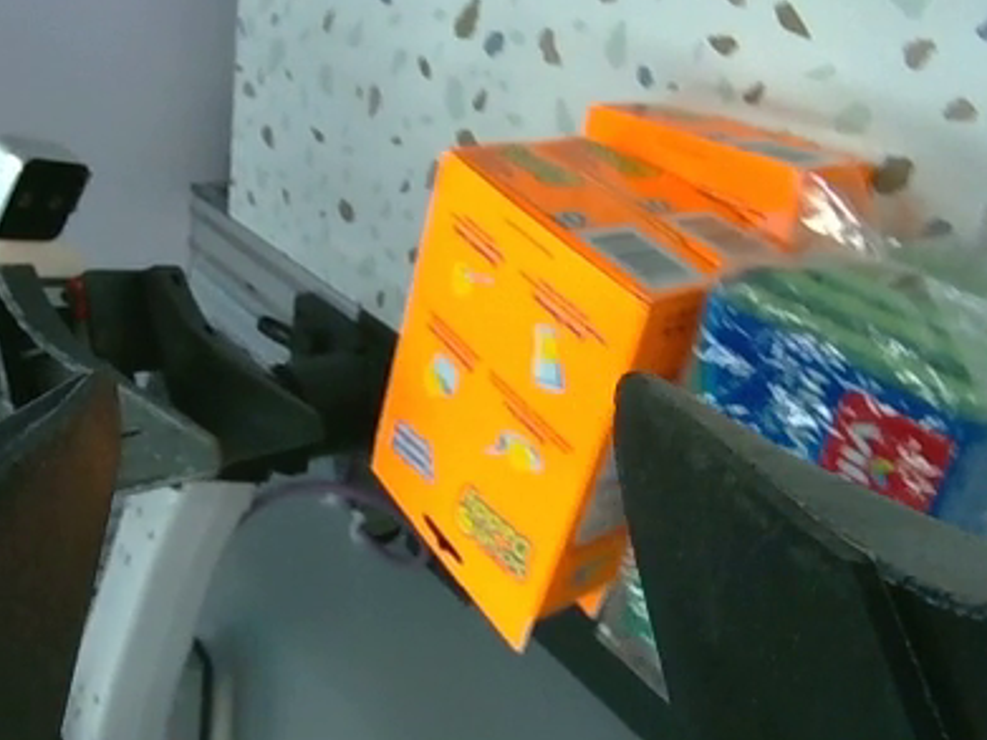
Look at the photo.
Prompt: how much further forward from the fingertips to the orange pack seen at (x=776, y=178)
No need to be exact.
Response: 14 centimeters

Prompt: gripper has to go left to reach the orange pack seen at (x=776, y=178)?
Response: No

